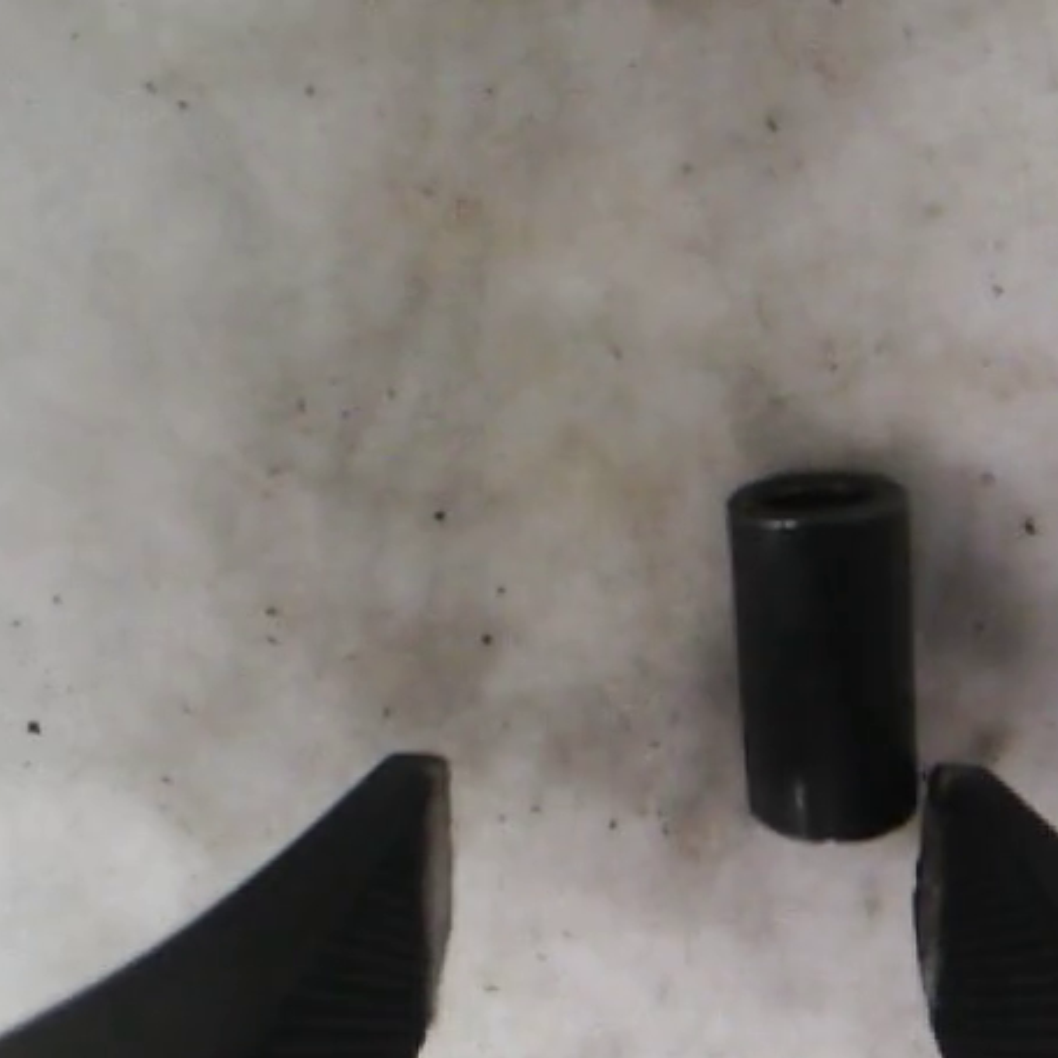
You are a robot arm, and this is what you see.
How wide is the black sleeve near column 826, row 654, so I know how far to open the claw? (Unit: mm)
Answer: 18 millimeters
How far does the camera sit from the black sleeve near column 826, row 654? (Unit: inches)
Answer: 4.4 inches
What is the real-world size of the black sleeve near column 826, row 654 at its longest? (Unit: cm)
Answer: 3.7 centimeters
